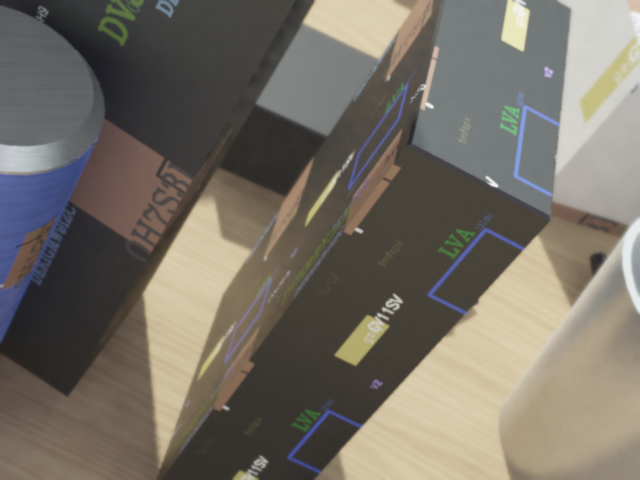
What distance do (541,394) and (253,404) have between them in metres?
0.14

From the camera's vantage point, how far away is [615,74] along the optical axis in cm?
53.0

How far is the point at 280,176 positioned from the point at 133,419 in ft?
0.42

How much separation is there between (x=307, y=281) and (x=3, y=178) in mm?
80

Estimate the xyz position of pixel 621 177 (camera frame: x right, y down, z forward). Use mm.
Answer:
(133, -28, 556)

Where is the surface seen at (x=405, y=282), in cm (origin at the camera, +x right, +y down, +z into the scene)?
(2.1, 1.0, 31.0)

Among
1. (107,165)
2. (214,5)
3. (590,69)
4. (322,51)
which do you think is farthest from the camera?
(590,69)

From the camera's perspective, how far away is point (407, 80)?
12.46 inches

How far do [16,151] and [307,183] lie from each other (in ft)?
0.43

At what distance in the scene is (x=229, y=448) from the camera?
1.217 feet

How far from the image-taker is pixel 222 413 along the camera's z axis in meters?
0.36

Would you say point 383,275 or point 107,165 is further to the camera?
point 107,165

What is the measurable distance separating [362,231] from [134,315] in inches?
6.17

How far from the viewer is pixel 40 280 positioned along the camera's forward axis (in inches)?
14.71

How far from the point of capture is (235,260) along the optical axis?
47.3 centimetres

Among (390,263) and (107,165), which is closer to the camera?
(390,263)

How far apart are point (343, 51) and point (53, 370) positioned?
0.633 ft

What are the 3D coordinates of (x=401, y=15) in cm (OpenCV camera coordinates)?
(4.0, -11.1, 62.2)

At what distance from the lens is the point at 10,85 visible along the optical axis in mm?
289

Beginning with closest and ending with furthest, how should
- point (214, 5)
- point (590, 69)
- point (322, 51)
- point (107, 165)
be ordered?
point (214, 5)
point (107, 165)
point (322, 51)
point (590, 69)

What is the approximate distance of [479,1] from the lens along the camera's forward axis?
33.0 centimetres

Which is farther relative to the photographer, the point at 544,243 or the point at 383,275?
the point at 544,243

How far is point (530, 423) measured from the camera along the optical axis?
45.6cm
